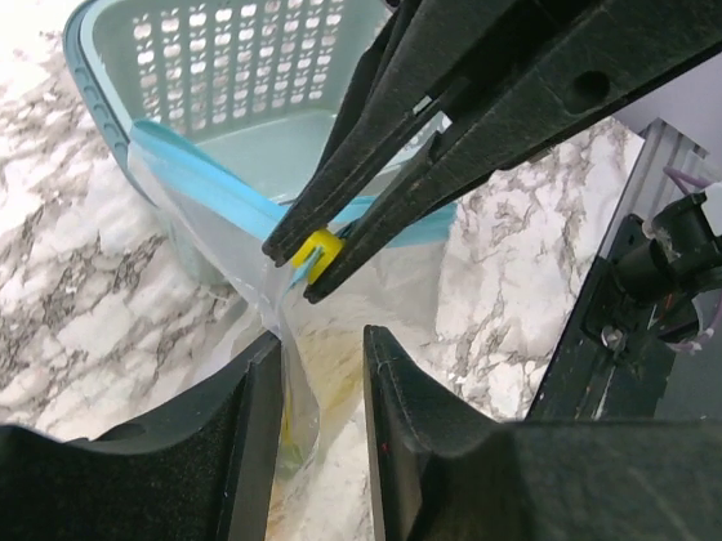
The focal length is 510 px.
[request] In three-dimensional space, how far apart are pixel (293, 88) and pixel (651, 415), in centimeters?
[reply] 50.7 centimeters
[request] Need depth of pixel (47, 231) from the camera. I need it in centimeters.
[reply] That's 42.7 centimeters.
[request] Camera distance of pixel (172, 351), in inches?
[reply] Approximately 16.4 inches.
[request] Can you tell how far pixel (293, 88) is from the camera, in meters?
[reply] 0.518 meters from the camera.
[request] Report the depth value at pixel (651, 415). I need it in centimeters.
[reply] Close to 53.4 centimeters.
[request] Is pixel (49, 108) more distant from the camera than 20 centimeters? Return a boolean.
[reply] True
